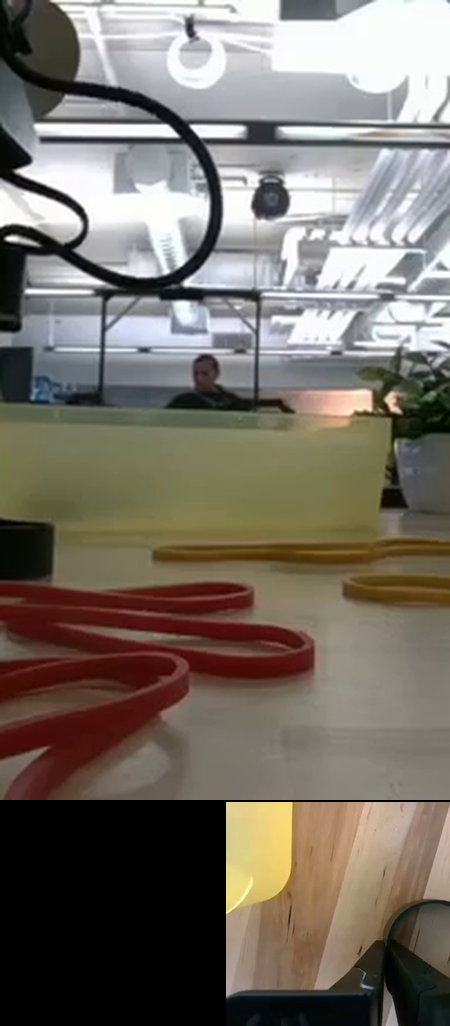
Estimate the distance between the camera and pixel 411,960. Answer in a sentence.
Pixel 411,960 sits 7.5 centimeters from the camera.
How far does pixel 289,936 lie from the point of view of this shot? Answer in a sentence.
From where the picture was taken, pixel 289,936 is about 11.5 centimeters away.
What's the z-distance of pixel 282,825 from the camera? Answer in a sentence.
Looking through the camera, pixel 282,825 is about 9.9 centimeters away.
depth from camera for pixel 354,924
Answer in a sentence.
The photo places pixel 354,924 at a depth of 11.0 centimeters.
Looking at this photo, what's the depth of pixel 415,824? Answer in a sentence.
The camera sees pixel 415,824 at a depth of 10.2 centimeters.
Please report the distance between the lens and pixel 327,845. Answer in a sentence.
From where the picture was taken, pixel 327,845 is about 10.9 centimeters away.
